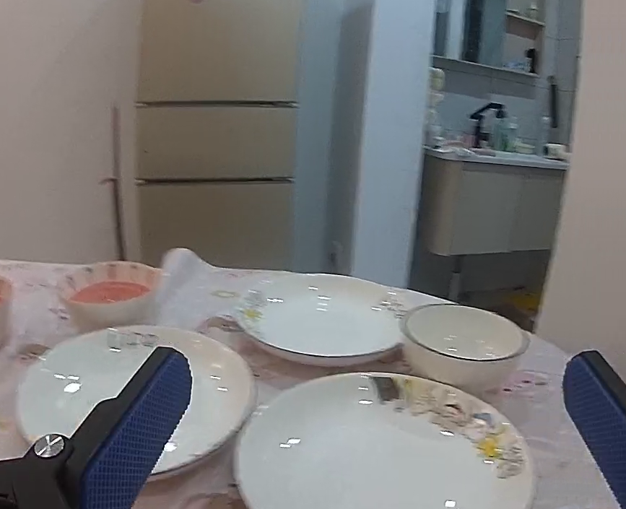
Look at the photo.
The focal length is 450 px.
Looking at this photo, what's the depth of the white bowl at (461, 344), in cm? 41.3 cm
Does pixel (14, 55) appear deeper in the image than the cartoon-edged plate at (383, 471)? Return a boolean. true
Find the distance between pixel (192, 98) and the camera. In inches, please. 50.4 in
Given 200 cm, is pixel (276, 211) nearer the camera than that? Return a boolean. true
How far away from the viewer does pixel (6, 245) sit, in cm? 173.9 cm
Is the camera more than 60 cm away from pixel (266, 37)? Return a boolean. true
